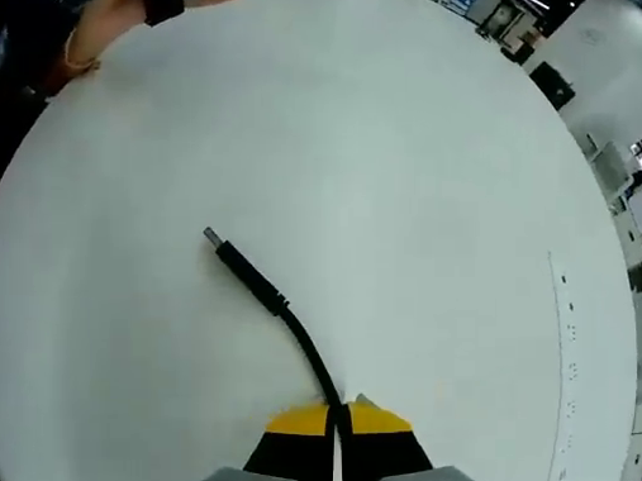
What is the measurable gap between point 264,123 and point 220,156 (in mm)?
42

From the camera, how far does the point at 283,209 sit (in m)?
0.150

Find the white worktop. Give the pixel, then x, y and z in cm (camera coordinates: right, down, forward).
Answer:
(434,142), at (10.2, -9.3, 21.8)

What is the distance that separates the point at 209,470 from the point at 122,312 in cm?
9.1

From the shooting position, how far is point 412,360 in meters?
0.132

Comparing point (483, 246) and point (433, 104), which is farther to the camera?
point (433, 104)

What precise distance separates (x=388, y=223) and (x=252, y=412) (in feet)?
0.434

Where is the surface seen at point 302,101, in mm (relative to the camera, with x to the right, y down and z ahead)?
(-16, -112, 195)

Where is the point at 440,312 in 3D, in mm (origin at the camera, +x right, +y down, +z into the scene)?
(73, 43, 149)

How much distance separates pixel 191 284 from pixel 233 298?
2.3 cm

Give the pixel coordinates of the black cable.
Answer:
(270,298)

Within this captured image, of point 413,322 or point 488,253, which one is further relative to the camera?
point 488,253

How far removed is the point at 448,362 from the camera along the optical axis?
0.448 ft

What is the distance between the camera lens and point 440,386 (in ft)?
0.423

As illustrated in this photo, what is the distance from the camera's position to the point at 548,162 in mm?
322

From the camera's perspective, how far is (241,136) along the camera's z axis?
0.166 m

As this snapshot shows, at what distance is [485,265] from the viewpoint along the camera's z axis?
6.88 inches

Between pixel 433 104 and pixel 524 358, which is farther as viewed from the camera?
pixel 433 104

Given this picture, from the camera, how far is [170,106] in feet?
0.545
